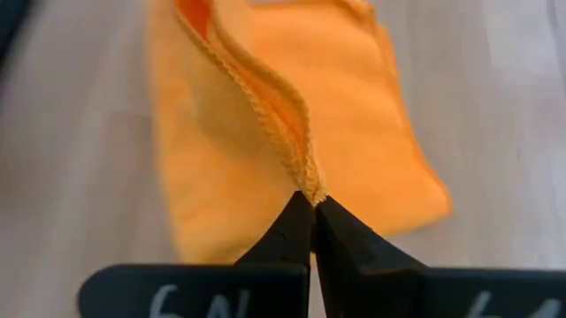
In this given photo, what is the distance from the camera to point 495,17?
32.6 cm

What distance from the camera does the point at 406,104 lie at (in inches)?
9.93

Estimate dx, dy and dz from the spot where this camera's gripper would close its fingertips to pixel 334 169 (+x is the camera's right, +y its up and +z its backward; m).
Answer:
(0.026, 0.012, -0.092)

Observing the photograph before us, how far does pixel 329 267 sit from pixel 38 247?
0.550 ft

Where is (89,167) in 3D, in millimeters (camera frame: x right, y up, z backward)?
(-117, -4, -172)

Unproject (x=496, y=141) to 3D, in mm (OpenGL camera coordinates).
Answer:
(204, 18, -270)

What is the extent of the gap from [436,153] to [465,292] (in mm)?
240

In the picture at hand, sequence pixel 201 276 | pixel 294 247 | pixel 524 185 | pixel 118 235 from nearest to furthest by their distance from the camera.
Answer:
1. pixel 201 276
2. pixel 294 247
3. pixel 118 235
4. pixel 524 185

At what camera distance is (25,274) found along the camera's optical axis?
0.491ft

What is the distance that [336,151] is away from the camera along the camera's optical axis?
0.676 ft

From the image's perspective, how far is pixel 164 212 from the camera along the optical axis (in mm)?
176

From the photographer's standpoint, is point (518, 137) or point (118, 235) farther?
point (518, 137)

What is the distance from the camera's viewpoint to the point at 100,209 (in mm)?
167

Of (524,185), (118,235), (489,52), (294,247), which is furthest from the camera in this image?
(489,52)

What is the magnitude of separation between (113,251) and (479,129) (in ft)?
1.029

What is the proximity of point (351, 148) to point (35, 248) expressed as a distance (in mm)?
201

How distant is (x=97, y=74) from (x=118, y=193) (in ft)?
0.270

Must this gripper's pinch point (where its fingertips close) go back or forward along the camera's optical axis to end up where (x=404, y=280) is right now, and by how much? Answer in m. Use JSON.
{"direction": "back", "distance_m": 0.071}

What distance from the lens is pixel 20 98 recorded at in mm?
172

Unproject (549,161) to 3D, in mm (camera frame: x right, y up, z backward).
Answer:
(267, -1, -283)

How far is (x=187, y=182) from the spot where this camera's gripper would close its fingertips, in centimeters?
9.7

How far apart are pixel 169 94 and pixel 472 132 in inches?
10.41

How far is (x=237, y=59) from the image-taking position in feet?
0.587

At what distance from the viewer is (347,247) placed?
6.3 cm

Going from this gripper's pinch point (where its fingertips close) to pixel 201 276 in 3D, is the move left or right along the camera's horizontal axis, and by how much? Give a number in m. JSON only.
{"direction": "left", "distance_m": 0.020}

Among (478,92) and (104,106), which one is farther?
(478,92)

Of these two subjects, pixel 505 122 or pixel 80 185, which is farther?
pixel 505 122
